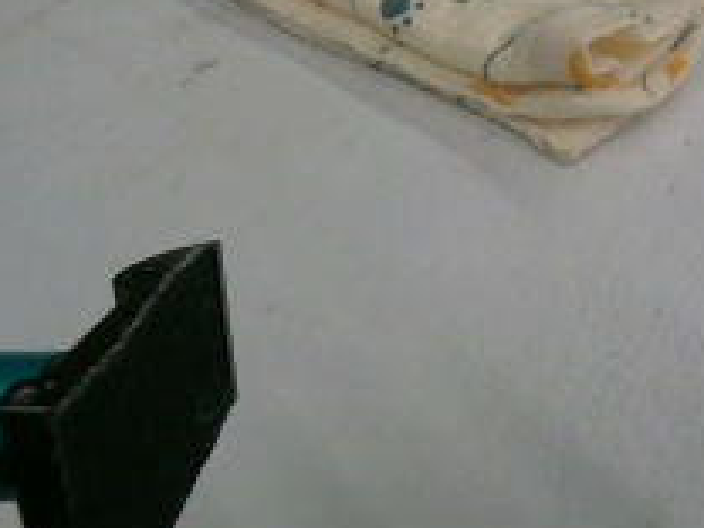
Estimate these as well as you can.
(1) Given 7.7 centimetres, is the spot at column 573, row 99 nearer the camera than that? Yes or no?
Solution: no
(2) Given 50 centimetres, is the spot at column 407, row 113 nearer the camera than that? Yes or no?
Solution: yes
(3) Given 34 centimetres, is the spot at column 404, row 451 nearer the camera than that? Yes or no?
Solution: yes
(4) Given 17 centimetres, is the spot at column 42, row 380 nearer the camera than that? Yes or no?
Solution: yes
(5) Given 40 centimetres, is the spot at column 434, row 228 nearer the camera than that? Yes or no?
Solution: yes
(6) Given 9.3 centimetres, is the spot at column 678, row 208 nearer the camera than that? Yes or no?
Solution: no
